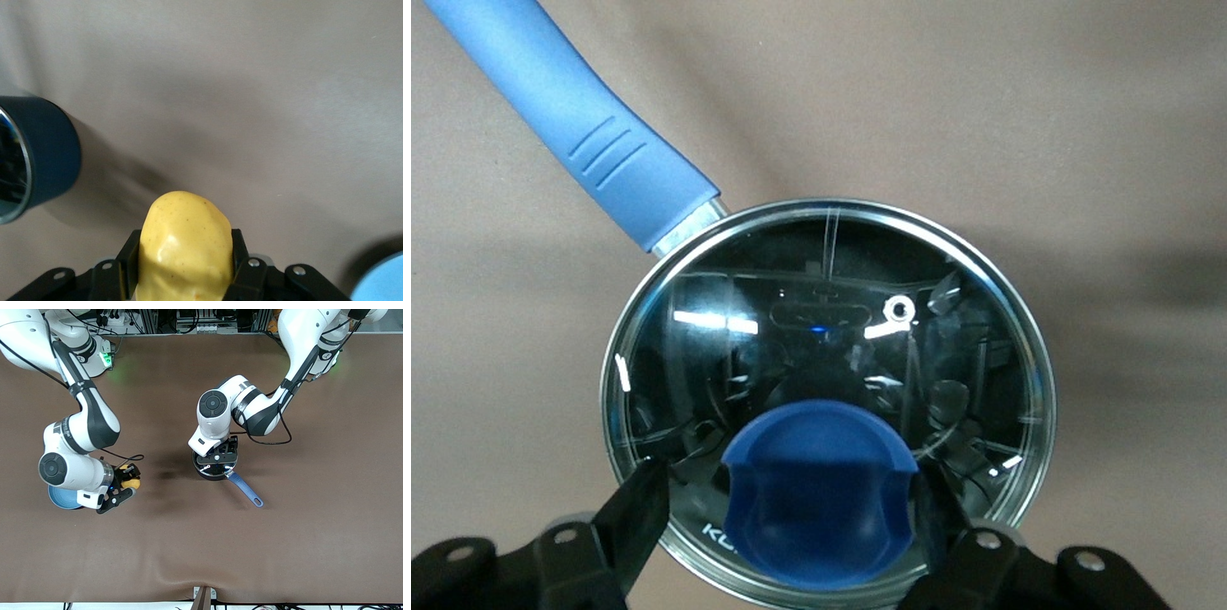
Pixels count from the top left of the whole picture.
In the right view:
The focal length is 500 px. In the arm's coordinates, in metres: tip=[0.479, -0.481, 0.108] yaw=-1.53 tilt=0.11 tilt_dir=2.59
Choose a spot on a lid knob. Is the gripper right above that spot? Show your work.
Lid knob: pixel (819, 489)
Going straight down, the gripper lands at: (791, 496)
Offset right in the image ~ 0.012 m
Offset up in the image ~ 0.016 m
Image right, in the arm's axes = (cos(yaw), sin(yaw)) = (cos(-1.53), sin(-1.53)) = (0.041, -0.999)
Image up, in the arm's axes = (-sin(yaw), cos(yaw)) = (0.999, 0.041)
Move = offset right * image right + offset up * image up = 0.012 * (0.041, -0.999) + 0.016 * (0.999, 0.041) = (0.016, -0.011) m
Target = tip + move = (0.479, -0.481) + (0.016, -0.011) = (0.495, -0.492) m
Length of the move = sqrt(0.016**2 + (-0.011)**2) = 0.019 m
Lined up (within 0.02 m)? 0.019 < 0.02, so yes
